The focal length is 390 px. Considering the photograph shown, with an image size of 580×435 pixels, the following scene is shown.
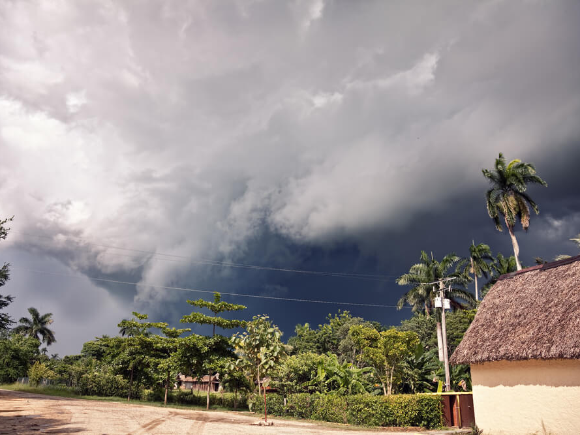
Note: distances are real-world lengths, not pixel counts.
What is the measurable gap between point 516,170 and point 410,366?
62.9 ft

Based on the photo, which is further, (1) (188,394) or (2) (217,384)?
(2) (217,384)

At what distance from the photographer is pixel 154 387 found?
39635 millimetres

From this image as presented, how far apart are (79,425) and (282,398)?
52.4 ft

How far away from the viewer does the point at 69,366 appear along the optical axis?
4708 centimetres

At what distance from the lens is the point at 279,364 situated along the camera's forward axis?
30941mm

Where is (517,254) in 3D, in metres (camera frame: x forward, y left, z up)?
(31.98, -18.94, -3.10)

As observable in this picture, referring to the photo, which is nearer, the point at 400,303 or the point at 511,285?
the point at 511,285

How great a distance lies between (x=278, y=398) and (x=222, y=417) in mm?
4413

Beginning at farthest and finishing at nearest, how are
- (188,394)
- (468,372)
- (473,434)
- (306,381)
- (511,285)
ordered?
(188,394), (306,381), (468,372), (511,285), (473,434)

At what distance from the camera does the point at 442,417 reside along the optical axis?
64.9ft

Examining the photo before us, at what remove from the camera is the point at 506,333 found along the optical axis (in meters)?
15.7

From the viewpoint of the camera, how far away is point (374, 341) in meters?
26.3

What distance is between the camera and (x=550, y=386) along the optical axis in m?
13.5

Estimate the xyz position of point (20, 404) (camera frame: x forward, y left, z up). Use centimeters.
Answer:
(2358, 1635, -1134)

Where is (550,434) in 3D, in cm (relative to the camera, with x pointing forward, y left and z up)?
(1323, -897, -749)

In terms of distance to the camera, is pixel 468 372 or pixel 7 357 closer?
pixel 468 372

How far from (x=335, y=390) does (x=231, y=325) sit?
10.9 meters

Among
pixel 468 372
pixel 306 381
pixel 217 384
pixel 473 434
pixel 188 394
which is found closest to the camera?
pixel 473 434

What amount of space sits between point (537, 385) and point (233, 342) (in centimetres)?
2413

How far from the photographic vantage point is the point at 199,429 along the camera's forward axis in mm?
17138

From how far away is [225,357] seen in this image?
3392 cm

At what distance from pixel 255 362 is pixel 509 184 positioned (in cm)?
2627
